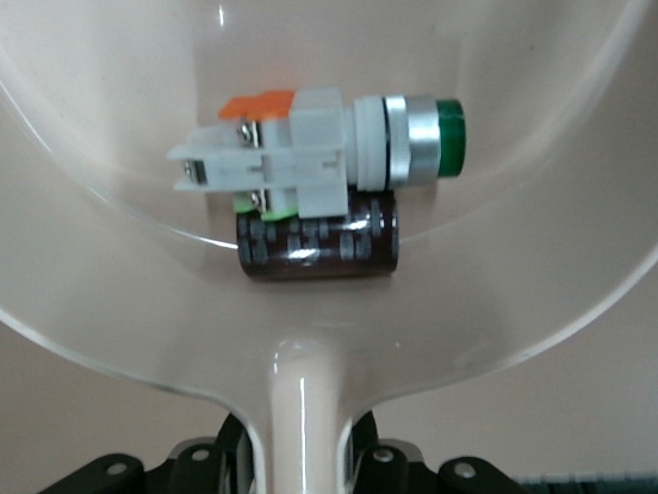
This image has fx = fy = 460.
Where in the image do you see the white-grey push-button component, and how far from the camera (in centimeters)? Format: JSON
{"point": [304, 162], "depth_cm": 15.4}

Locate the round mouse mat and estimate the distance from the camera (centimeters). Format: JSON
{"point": null, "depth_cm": null}

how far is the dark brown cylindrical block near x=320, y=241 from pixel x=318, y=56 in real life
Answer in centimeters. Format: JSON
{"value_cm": 5.9}

